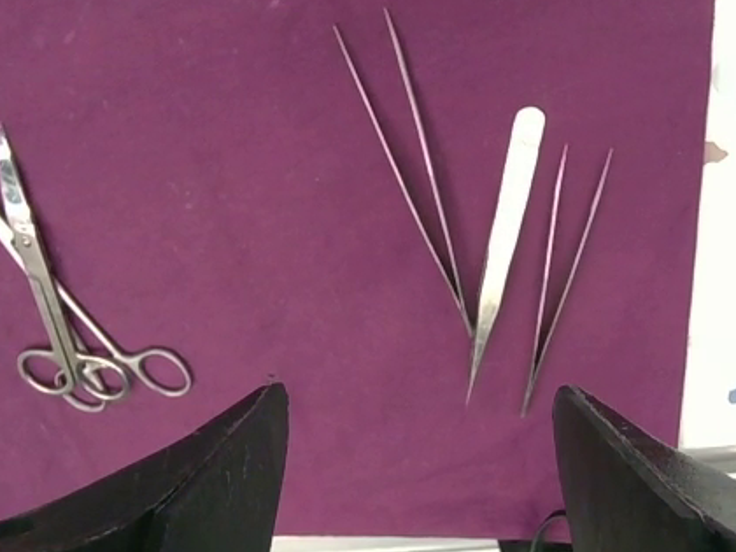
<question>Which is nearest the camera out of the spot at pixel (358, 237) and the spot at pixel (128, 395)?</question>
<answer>the spot at pixel (358, 237)</answer>
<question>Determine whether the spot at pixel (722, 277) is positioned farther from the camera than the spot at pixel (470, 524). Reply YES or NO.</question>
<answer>NO</answer>
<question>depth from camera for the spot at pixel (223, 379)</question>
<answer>approximately 32.8cm</answer>
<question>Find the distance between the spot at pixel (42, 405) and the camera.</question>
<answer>approximately 35.5cm</answer>
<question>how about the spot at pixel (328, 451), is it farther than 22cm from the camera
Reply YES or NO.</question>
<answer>YES</answer>
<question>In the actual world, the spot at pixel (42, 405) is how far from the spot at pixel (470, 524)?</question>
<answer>approximately 22.9cm</answer>
